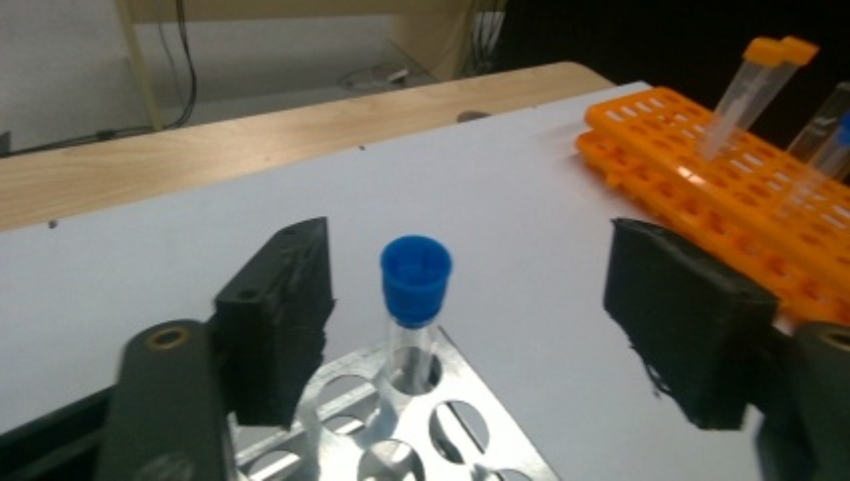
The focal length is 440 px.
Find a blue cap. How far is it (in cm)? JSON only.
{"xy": [413, 257], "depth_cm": 10.5}
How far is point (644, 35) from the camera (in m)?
1.13
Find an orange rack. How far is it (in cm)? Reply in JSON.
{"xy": [718, 199], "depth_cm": 29.3}
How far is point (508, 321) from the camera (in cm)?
25.0
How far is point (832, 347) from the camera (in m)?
0.06
